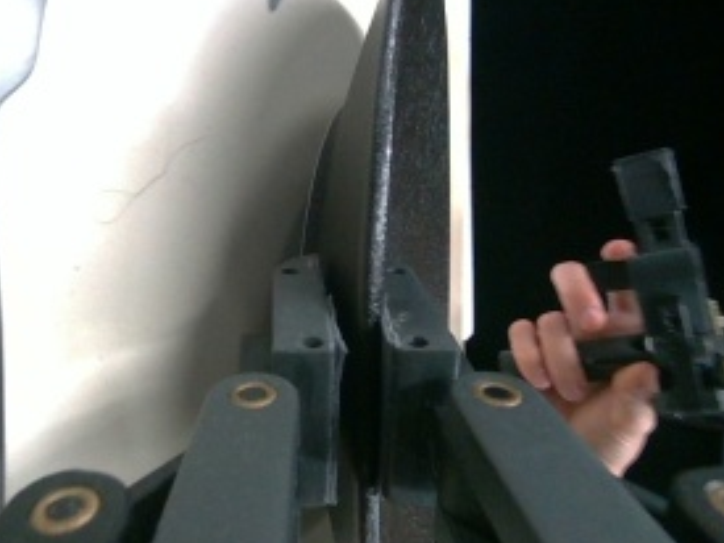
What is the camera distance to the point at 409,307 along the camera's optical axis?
0.293 feet

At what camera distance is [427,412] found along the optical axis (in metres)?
0.08

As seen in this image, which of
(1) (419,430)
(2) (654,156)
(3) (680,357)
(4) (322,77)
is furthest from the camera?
(2) (654,156)

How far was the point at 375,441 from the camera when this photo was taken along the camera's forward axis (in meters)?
0.09

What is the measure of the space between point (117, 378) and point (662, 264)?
8.84 inches

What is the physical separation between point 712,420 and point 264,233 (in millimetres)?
271

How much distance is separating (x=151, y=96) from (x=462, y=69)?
1.305 feet

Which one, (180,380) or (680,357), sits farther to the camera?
(680,357)

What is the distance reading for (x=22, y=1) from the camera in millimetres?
71

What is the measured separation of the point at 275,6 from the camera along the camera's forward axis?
14.3cm

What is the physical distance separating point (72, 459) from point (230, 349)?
4.9 centimetres

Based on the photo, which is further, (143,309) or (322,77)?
(322,77)

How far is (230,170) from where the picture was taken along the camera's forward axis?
125mm

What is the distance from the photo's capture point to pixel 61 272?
8.0 cm

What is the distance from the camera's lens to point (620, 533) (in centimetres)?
5.4

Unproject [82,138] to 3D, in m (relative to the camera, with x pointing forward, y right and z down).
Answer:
(0.083, -0.043, -0.020)

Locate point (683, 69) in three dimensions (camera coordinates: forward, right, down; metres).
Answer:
(0.876, 0.458, -0.291)

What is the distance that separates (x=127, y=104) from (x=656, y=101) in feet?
3.08

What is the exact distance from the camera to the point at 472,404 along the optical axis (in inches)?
2.84

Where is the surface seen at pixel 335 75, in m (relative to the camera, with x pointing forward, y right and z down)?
(0.187, -0.009, -0.065)

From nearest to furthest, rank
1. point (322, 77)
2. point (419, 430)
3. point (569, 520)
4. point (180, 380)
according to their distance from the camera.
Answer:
point (569, 520), point (419, 430), point (180, 380), point (322, 77)

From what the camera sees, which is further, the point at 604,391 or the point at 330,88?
the point at 604,391

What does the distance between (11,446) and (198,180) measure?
2.38 inches
